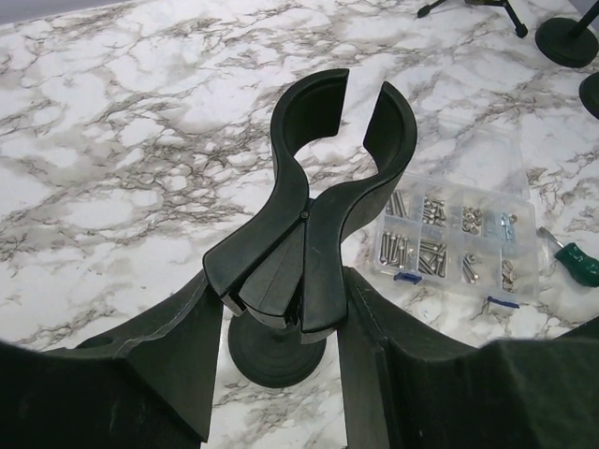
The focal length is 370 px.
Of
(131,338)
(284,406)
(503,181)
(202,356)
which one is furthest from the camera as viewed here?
(503,181)

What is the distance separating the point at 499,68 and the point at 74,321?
0.731m

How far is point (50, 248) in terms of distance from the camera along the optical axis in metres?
0.426

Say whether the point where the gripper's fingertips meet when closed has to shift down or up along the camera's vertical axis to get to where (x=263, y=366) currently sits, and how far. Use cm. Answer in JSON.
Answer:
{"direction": "down", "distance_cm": 12.8}

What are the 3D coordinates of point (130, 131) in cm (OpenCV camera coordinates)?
(-23.4, -13.3, 49.6)

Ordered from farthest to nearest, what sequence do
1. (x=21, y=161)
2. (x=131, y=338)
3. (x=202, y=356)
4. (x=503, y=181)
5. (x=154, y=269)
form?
(x=503, y=181) > (x=21, y=161) > (x=154, y=269) > (x=202, y=356) > (x=131, y=338)

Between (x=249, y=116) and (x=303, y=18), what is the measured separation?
0.229m

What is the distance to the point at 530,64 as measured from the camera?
0.633 meters

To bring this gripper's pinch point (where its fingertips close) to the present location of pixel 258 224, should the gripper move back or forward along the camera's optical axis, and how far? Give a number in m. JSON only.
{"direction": "back", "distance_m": 0.029}

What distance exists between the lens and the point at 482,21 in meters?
0.662

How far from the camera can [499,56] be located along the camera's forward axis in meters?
0.632

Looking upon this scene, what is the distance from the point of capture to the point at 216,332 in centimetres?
11.9

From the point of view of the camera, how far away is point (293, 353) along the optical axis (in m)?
0.400

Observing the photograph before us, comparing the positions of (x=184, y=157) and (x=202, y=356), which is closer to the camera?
(x=202, y=356)

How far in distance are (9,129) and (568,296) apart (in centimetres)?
76.6

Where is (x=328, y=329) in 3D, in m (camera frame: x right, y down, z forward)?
(0.008, 0.030, 0.110)

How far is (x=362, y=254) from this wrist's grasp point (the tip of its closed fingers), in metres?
0.326

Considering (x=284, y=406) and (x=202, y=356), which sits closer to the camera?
(x=202, y=356)

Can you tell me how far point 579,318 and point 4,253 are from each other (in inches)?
27.78

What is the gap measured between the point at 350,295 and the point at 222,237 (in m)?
0.361

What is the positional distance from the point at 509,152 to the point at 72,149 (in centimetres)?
62.2

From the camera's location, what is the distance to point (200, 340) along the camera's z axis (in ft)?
0.325

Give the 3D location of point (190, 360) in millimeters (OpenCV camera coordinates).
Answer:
(-28, 33, 91)

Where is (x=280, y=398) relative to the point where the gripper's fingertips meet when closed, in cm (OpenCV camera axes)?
(-1.7, 16.4, 24.3)

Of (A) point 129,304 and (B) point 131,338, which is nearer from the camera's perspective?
(B) point 131,338

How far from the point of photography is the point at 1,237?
1.390ft

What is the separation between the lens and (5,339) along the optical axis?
0.385 metres
